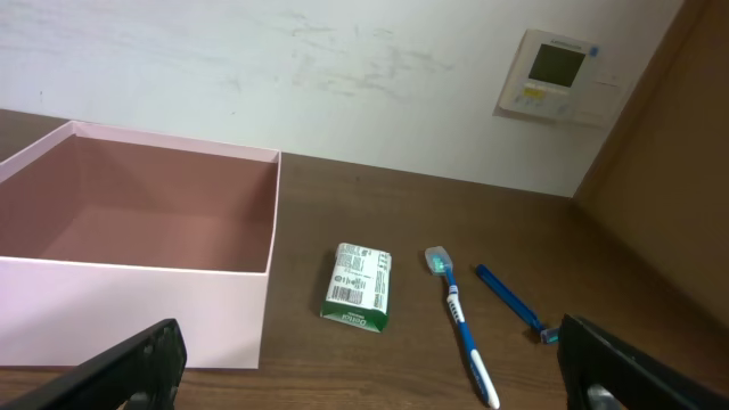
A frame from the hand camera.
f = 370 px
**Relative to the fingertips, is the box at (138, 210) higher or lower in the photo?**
higher

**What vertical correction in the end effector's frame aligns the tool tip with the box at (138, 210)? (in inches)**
down: 3.9

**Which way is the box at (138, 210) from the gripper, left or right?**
left

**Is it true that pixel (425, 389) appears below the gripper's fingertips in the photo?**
yes

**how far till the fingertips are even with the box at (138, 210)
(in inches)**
11.1

